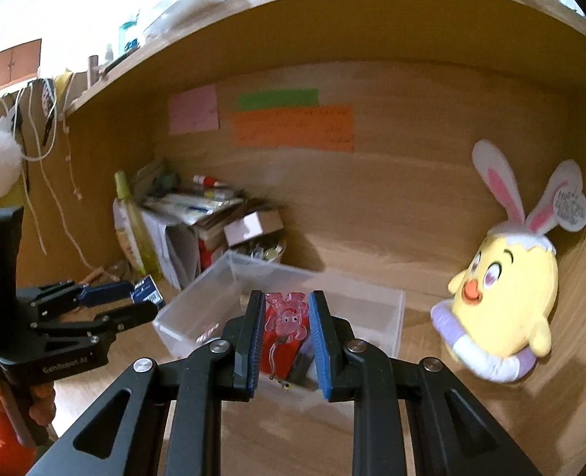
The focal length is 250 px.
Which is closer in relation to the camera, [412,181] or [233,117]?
[412,181]

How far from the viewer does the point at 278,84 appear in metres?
0.330

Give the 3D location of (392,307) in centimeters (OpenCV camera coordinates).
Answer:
(12.8, 8.8, 29.3)

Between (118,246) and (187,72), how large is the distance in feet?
1.391

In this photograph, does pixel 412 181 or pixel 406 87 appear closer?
pixel 406 87

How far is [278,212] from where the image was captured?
1.446ft

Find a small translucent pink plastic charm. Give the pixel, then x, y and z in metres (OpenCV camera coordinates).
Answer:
(287, 317), at (-0.003, 0.040, 0.121)

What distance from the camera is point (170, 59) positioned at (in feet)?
0.625

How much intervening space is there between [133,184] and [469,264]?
2.039ft

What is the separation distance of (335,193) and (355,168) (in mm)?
54

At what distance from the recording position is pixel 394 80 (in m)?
0.257

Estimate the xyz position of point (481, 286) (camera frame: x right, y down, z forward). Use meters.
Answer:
(0.208, 0.053, 0.215)

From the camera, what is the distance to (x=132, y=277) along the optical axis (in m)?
0.436

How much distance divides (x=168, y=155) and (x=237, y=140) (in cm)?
21.5

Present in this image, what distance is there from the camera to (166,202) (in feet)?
1.341

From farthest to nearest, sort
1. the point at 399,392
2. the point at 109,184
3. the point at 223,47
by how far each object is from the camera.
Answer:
the point at 109,184 → the point at 223,47 → the point at 399,392

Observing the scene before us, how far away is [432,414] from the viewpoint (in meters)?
0.046

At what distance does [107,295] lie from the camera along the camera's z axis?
0.604 feet
